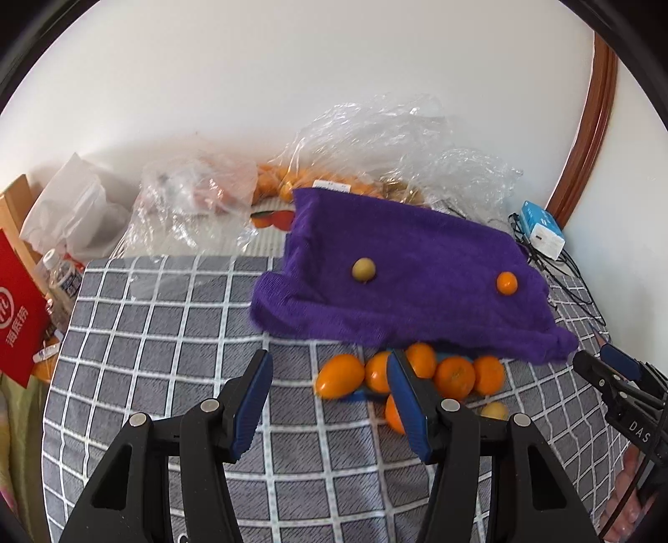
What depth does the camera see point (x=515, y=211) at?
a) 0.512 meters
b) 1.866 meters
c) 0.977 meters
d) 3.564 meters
a
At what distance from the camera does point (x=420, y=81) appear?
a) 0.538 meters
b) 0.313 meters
b
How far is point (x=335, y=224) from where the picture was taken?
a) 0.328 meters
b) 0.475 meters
a
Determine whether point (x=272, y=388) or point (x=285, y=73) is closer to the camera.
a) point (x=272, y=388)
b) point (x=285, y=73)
a
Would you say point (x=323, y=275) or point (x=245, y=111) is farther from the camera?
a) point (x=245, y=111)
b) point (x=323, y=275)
a
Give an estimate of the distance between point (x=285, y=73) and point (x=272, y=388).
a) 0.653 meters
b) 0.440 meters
b
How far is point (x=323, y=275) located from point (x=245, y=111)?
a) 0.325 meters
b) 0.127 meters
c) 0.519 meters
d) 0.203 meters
a
